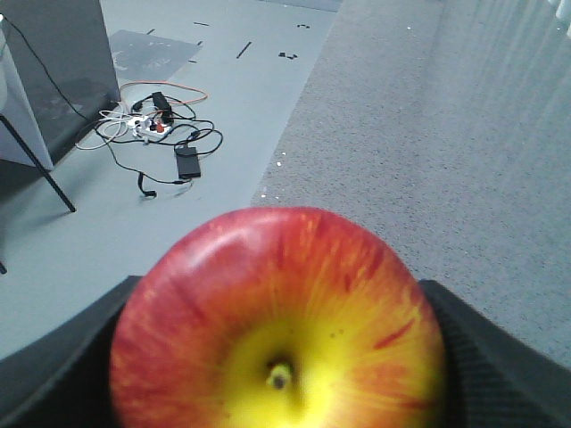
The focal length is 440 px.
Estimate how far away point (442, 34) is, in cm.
122.4
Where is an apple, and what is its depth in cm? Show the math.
Pixel: (280, 316)
Endpoints: (119, 317), (434, 317)
Span in the image = 434 - 119 = 315 px
Actual span: about 6.6 cm
Depth = focal length * actual span / span in the image = 440 * 6.6 / 315 = 9.2 cm
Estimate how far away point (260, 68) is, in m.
2.842
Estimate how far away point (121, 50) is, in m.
2.917
